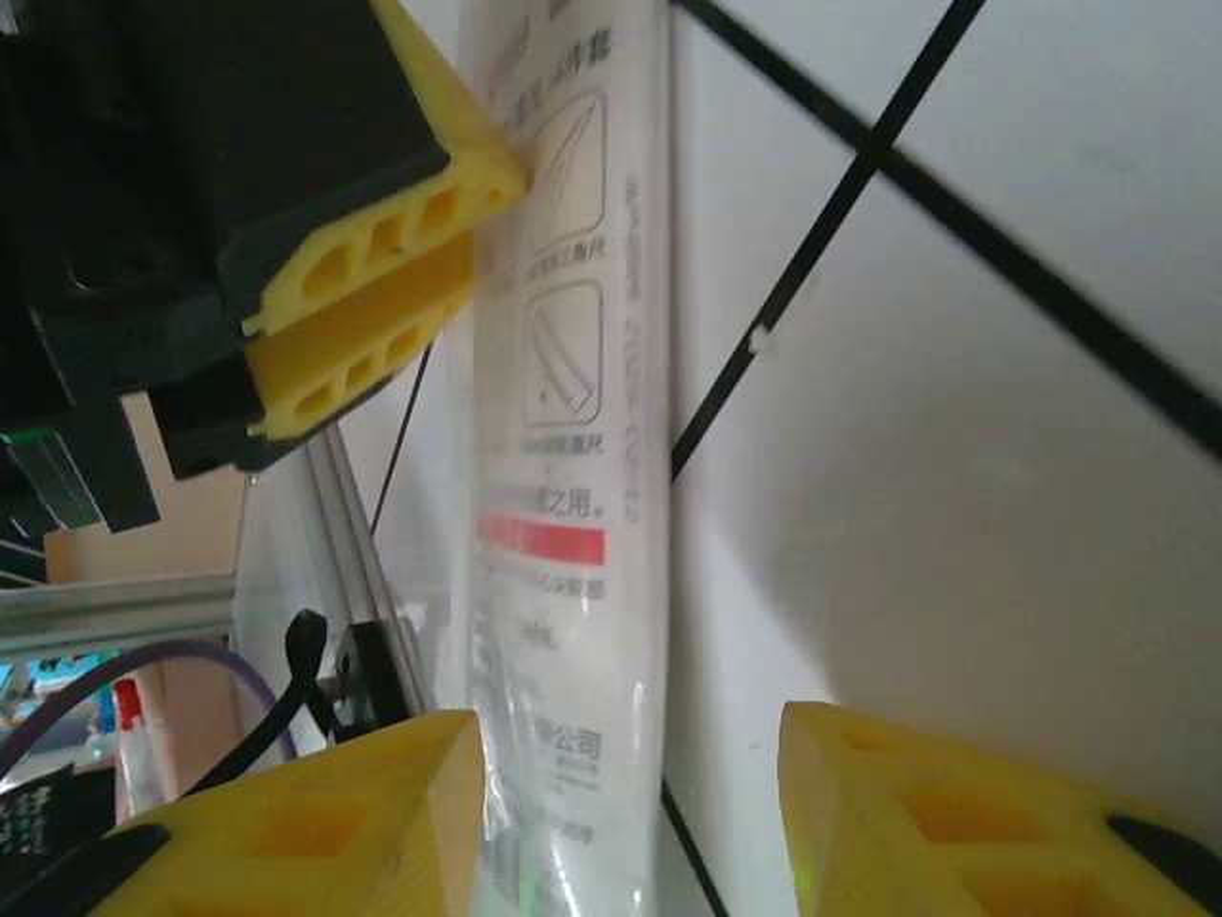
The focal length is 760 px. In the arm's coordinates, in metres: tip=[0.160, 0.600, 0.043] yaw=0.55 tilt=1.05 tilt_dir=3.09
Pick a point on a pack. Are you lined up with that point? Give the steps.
Pack: at (564, 478)
Spot straight below the gripper: (781, 708)
Error right in the image ≈ -0.039 m
Error up in the image ≈ 0.034 m
Image right, in the arm's axes = (cos(yaw), sin(yaw)) = (cos(0.55), sin(0.55)) = (0.853, 0.523)
Image up, in the arm's axes = (-sin(yaw), cos(yaw)) = (-0.523, 0.853)
Move = error right × image right + error up × image up = -0.039 × (0.853, 0.523) + 0.034 × (-0.523, 0.853) = (-0.051, 0.009) m
Target = tip + move = (0.160, 0.600) + (-0.051, 0.009) = (0.109, 0.609) m
Distance to move = √((-0.051)² + 0.009²) = 0.052 m
Lined up (within 0.02 m)? 0.052 ≥ 0.02, so no
